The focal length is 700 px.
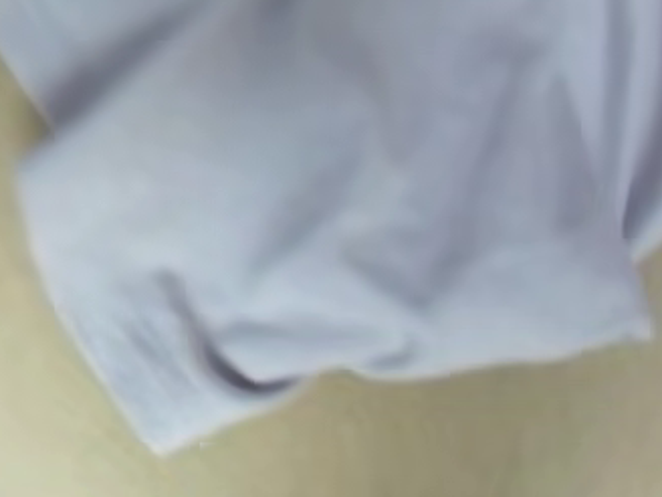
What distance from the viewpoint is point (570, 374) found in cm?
25.9

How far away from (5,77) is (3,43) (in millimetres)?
10

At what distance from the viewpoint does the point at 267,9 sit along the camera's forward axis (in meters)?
0.205

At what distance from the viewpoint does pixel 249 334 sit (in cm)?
20.1

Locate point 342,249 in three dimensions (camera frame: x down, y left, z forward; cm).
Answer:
(0.0, -0.3, 20.8)

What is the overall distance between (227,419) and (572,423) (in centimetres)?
14.3

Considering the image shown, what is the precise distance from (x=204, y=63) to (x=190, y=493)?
0.127 m

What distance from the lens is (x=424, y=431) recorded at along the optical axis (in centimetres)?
23.0

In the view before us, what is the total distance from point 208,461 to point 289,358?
39mm

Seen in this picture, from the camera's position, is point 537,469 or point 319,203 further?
point 537,469

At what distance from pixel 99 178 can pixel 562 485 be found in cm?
20.8

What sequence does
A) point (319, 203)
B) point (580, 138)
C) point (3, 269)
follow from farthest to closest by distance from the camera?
1. point (580, 138)
2. point (319, 203)
3. point (3, 269)

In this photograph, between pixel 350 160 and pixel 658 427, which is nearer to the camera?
pixel 350 160

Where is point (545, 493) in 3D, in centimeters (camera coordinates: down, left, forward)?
(9.0, -9.0, 25.7)

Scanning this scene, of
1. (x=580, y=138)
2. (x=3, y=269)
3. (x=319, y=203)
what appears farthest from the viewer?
(x=580, y=138)

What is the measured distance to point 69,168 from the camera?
0.586 ft

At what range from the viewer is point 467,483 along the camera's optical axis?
0.785 ft

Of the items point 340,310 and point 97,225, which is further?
point 340,310

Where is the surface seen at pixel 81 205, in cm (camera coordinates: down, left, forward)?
(-1.2, 6.6, 18.0)

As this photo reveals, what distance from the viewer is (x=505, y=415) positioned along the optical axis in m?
0.245

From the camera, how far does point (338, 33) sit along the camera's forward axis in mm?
215

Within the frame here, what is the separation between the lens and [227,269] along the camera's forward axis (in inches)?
7.76

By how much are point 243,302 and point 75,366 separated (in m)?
0.051
